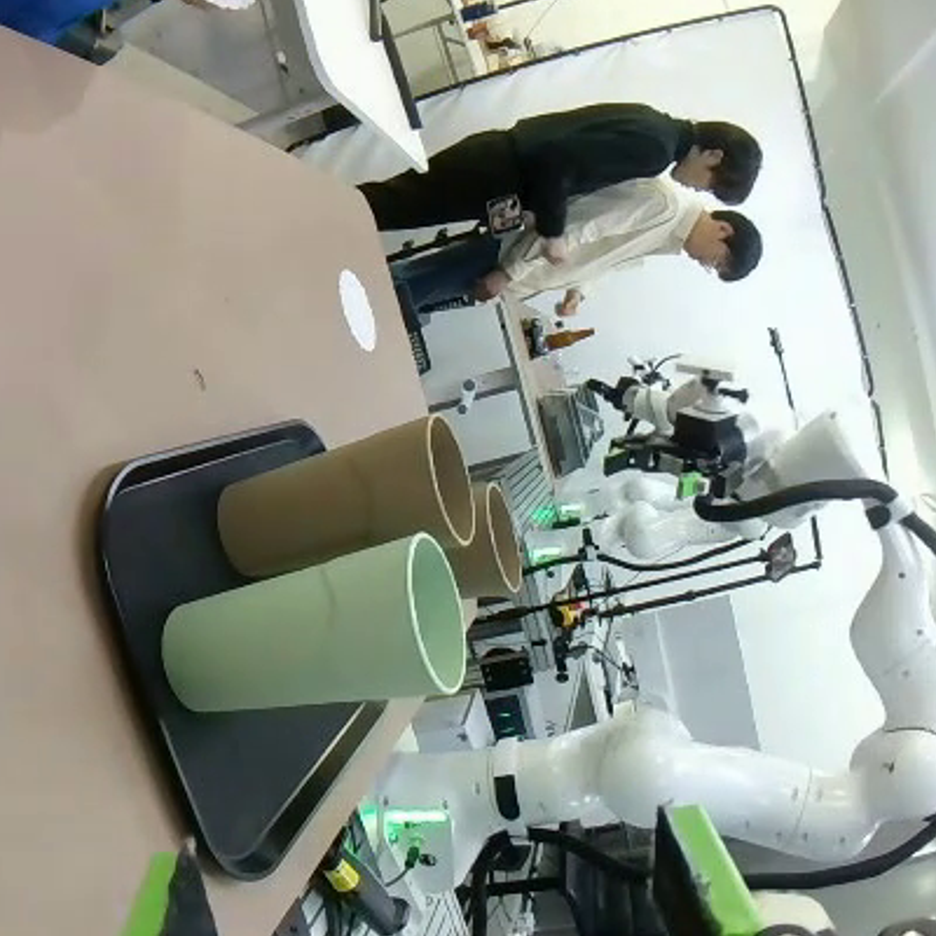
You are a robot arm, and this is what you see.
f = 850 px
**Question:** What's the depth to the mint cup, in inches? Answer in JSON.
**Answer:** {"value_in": 16.3}

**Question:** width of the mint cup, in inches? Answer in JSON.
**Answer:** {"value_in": 2.8}

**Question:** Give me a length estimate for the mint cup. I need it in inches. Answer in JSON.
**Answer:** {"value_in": 6.5}

